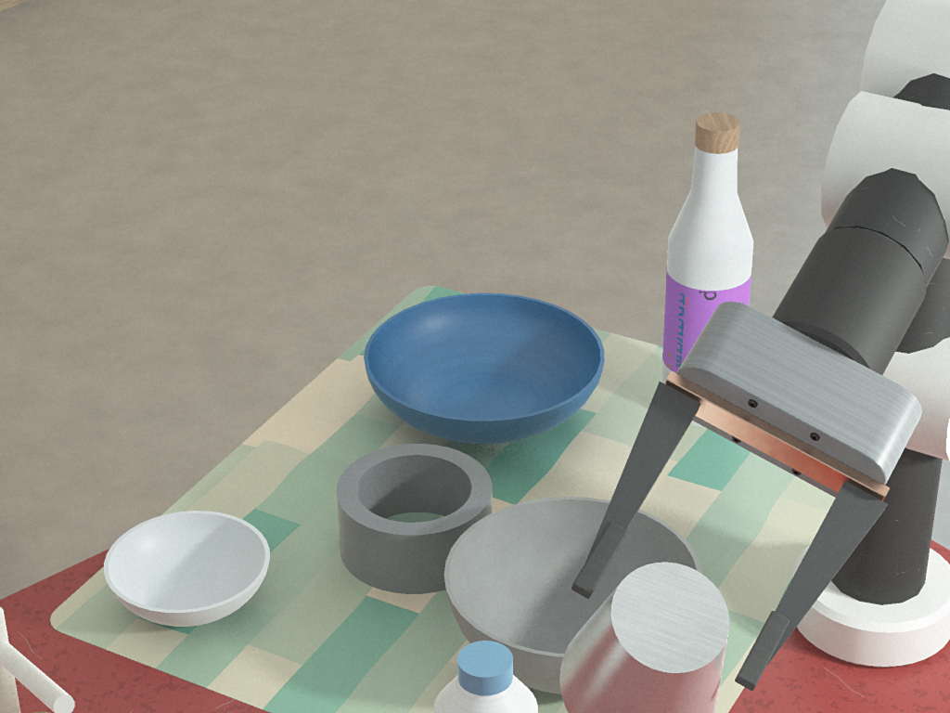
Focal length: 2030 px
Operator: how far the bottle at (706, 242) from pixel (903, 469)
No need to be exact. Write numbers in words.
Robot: twenty-seven centimetres
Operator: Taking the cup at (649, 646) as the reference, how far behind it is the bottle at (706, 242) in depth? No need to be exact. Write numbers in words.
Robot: fifty-one centimetres
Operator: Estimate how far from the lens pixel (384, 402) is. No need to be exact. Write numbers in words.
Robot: one hundred forty-four centimetres
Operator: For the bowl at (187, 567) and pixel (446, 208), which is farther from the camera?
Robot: pixel (446, 208)
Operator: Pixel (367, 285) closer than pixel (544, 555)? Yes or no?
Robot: no
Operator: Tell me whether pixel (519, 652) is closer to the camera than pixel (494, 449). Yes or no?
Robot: yes
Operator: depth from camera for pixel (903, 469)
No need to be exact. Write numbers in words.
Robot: one hundred twenty centimetres
